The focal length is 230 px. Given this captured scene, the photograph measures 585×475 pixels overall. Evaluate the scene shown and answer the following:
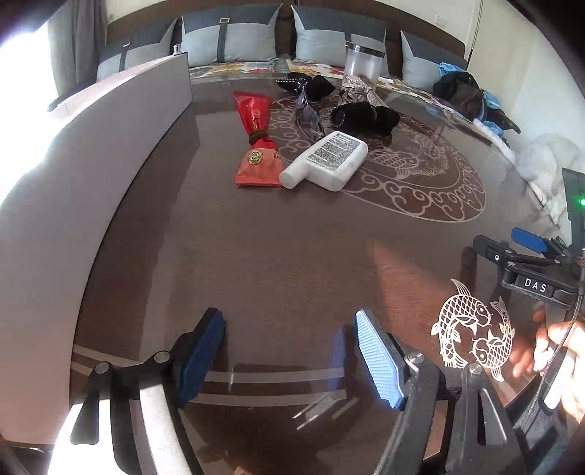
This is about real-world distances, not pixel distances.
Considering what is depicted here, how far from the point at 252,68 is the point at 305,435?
3.565 feet

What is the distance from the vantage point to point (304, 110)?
0.25 m

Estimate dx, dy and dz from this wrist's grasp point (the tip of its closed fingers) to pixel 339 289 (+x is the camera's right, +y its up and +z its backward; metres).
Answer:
(0.033, 0.012, -0.008)

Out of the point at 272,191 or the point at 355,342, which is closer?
the point at 355,342

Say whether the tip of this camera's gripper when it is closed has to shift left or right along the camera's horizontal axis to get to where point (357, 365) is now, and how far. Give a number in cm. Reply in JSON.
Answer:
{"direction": "right", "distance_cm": 4.1}

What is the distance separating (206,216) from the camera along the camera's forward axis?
16.3cm

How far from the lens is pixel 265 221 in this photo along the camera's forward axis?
0.539 ft

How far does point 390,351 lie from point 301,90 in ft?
1.26

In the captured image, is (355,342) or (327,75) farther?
(327,75)

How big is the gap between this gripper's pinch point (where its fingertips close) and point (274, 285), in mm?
18

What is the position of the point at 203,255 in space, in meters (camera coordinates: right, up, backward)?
(-0.056, -0.002, -0.145)

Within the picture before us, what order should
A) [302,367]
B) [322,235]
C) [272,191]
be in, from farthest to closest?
[272,191] > [322,235] > [302,367]

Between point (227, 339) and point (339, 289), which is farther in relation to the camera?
point (339, 289)

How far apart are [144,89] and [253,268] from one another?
0.23 metres

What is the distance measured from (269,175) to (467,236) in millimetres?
204

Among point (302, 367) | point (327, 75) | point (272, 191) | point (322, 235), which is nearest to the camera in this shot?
point (302, 367)

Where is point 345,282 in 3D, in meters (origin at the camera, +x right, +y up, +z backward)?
(0.038, -0.019, -0.141)

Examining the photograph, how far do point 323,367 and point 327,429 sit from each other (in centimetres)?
3.7

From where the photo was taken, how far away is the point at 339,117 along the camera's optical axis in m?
0.25

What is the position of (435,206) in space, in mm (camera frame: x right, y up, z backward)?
(153, 48, -192)

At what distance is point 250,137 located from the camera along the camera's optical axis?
18.3cm

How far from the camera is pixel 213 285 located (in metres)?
0.13

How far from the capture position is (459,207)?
0.650 feet

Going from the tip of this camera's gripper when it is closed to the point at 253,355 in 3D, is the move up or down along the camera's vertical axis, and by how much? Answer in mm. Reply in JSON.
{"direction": "down", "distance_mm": 21}

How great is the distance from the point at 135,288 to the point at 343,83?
1.267 ft

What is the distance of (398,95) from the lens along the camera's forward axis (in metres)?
0.45

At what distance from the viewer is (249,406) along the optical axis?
0.10m
